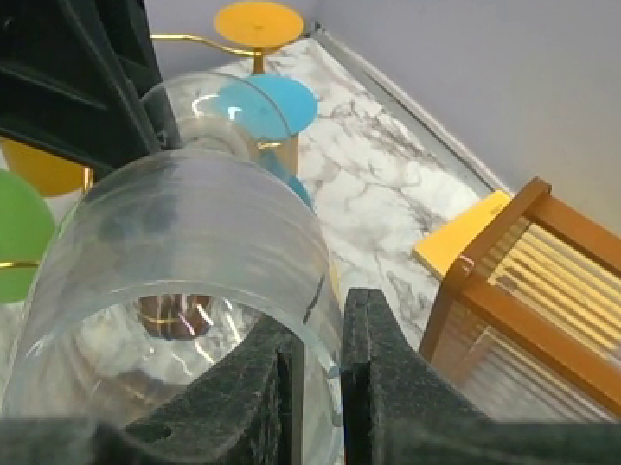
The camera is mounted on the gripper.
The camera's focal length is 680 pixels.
### Are the camera and the spot at (111, 242) less than 20 cm apart? (Y/N)
Y.

### depth check: the spot at (97, 267) vs the spot at (542, 199), which is farther
Answer in a sentence.
Of the spot at (97, 267) and the spot at (542, 199), the camera is farther from the spot at (542, 199).

### Could you check if the spot at (559, 130) is closer to the camera than 200 cm? (Y/N)
Y.

### Give the depth of the spot at (262, 45) relative to the camera. Answer in a sentence.
The camera sees the spot at (262, 45) at a depth of 55.9 cm.

### Which one's nearer, the spot at (391, 75) or the spot at (156, 82)? Answer in a sentence.
Of the spot at (391, 75) and the spot at (156, 82), the camera is closer to the spot at (156, 82).

